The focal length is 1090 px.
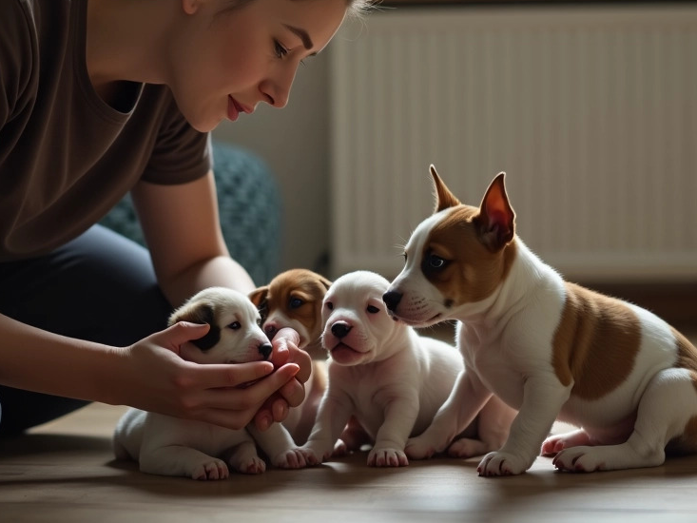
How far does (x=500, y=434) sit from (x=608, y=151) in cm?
169

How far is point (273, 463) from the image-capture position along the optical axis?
1.37 m

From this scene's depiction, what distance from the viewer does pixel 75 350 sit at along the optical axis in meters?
1.19

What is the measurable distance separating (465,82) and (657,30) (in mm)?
539

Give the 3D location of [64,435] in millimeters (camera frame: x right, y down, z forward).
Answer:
(-424, 260, 1648)

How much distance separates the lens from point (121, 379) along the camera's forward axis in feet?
3.94

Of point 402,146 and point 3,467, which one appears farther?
point 402,146

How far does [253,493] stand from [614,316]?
50 centimetres

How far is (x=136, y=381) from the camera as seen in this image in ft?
3.94

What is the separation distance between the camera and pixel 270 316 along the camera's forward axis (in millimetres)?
1413

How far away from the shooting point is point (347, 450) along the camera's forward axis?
1490 mm

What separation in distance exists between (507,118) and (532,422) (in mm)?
1834

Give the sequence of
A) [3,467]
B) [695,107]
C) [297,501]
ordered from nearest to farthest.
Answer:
[297,501] < [3,467] < [695,107]

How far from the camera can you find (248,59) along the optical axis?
1.22m

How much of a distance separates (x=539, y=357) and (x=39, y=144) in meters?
0.63

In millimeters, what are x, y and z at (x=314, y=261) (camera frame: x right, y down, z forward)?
(-101, -2, 3223)

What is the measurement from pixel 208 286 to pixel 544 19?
1.78 meters

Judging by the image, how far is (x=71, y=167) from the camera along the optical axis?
134cm

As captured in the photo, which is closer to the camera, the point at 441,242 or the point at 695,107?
the point at 441,242

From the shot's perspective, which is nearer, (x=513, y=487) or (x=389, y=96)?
(x=513, y=487)

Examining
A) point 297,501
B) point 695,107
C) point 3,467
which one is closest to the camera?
point 297,501

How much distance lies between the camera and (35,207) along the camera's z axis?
134 cm

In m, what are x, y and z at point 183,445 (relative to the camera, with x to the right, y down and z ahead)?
(-0.20, 0.22, 1.34)
